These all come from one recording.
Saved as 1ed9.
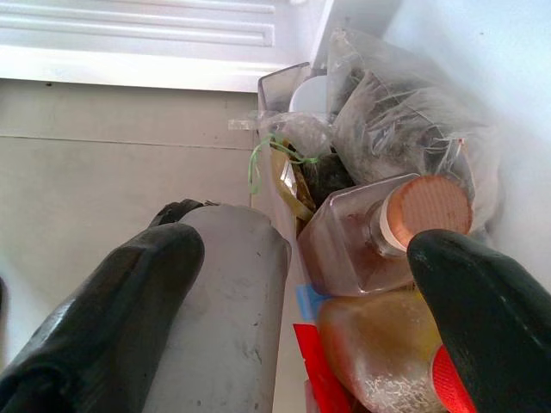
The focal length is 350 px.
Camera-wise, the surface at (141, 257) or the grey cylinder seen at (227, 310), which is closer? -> the surface at (141, 257)
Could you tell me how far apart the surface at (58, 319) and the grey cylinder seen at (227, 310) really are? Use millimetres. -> That's roughly 59 millimeters.
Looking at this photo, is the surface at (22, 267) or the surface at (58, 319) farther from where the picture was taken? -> The surface at (22, 267) is more distant.
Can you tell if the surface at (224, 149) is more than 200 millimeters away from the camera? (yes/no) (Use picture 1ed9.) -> yes
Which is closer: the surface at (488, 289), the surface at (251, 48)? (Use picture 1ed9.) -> It looks like the surface at (488, 289) is nearer.
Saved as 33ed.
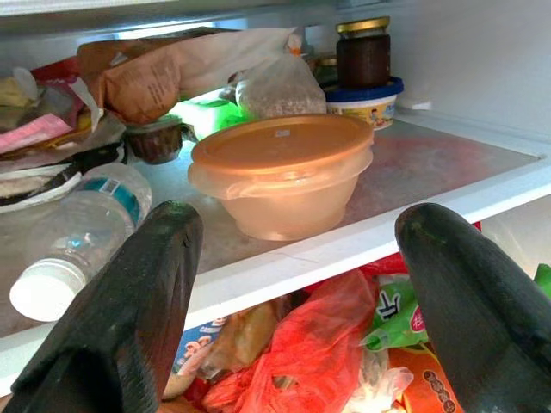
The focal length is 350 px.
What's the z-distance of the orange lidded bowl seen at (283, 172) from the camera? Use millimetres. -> It's roughly 215 millimeters from the lens.
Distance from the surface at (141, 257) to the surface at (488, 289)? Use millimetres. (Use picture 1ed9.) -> Roughly 72 millimeters.
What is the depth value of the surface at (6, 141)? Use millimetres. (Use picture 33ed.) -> Somewhere near 301 millimeters.
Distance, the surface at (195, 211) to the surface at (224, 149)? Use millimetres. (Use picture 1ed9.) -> Somewhere around 319 millimeters.
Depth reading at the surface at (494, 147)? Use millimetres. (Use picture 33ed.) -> The camera is 336 millimeters from the surface at (494, 147).
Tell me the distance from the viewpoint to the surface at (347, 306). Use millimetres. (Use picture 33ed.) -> It's about 311 millimeters away.
